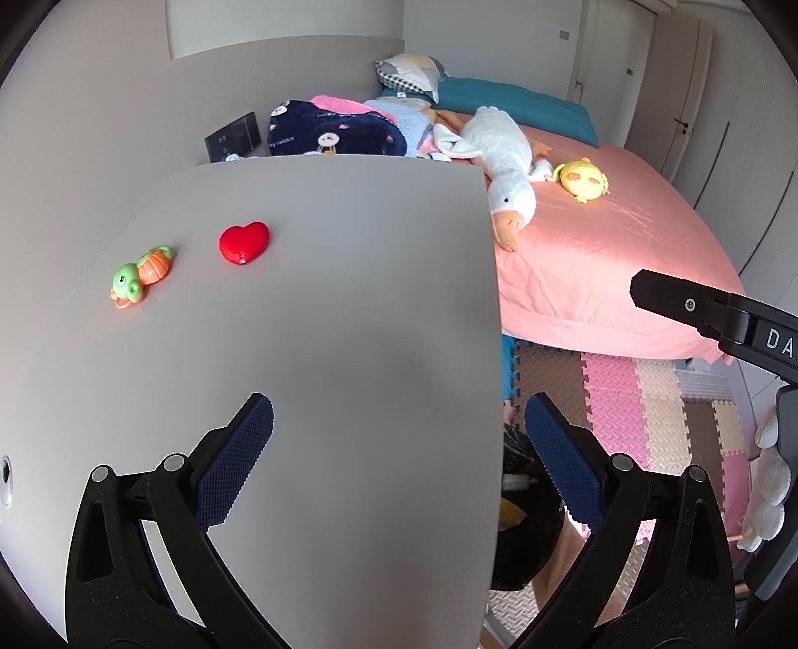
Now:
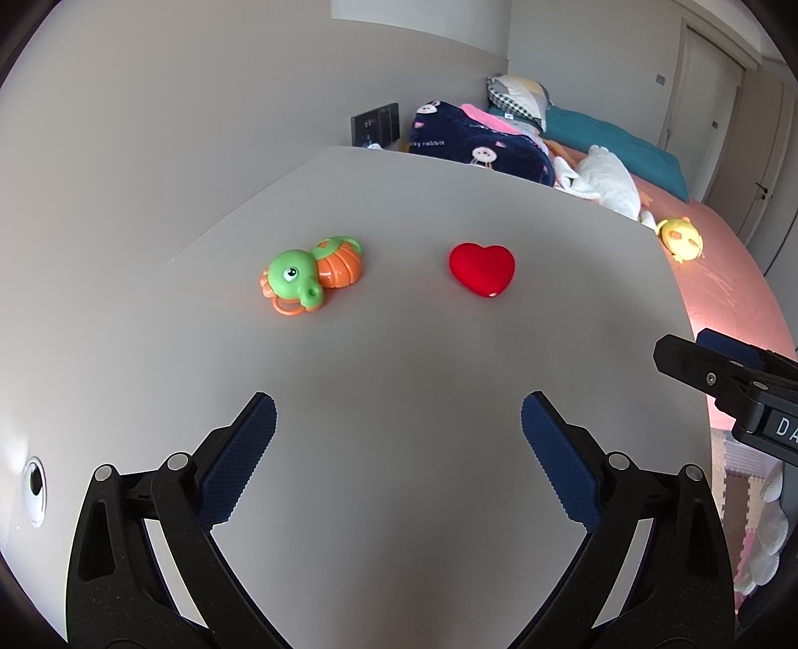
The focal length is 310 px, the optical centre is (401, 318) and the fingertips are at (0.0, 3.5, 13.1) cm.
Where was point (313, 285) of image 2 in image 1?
[133, 285]
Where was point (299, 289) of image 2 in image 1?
[126, 289]
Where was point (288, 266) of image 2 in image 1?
[119, 275]
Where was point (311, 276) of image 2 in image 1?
[133, 279]
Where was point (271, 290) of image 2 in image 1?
[114, 294]
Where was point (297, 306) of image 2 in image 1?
[127, 301]
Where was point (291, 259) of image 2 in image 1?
[122, 270]
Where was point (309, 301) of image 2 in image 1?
[132, 296]
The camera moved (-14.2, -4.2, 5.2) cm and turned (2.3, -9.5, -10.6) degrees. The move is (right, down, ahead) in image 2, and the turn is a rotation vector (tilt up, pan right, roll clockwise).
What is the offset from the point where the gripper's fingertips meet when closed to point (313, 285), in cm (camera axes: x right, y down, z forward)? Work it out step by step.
Match in image 1: (133, 285)
Lens distortion: too large to triangulate
Estimated depth ≈ 18.6 cm
Right of the camera = (x − centre x) × depth ÷ focal length = (313 − 401) × 18.6 ÷ 310 = -5.3 cm
Down from the camera = (y − centre y) × depth ÷ focal length = (285 − 318) × 18.6 ÷ 310 = -2.0 cm
Offset = (right, down, depth) − fingertips = (-5.3, -2.0, 18.6) − (0.0, 3.5, 13.1) = (-5.3, -5.5, 5.5) cm
Between the fingers? no
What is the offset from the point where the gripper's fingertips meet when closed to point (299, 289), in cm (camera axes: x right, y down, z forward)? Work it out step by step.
Match in image 1: (126, 289)
Lens distortion: too large to triangulate
Estimated depth ≈ 18.3 cm
Right of the camera ≈ -6.2 cm
Down from the camera ≈ -1.8 cm
Offset = (right, down, depth) − fingertips = (-6.2, -1.8, 18.3) − (0.0, 3.5, 13.1) = (-6.2, -5.3, 5.2) cm
Between the fingers? no
